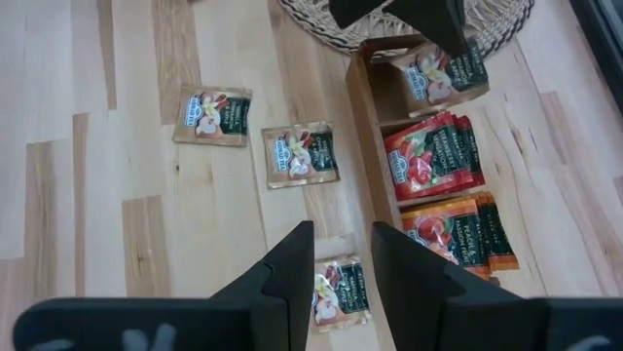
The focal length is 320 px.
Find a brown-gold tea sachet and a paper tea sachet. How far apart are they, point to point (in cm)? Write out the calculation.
Brown-gold tea sachet: at (341, 308), depth: about 29.7 cm
Paper tea sachet: at (215, 106), depth: about 33.4 cm
Gap across the image: about 23.7 cm
Depth gap = 33.4 - 29.7 = 3.7 cm
Total distance = sqrt(gap across the image^2 + depth gap^2) = sqrt(23.7^2 + 3.7^2) = 24.0 cm
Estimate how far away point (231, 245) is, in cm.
30.7
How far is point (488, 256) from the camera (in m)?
0.257
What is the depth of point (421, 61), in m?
0.297
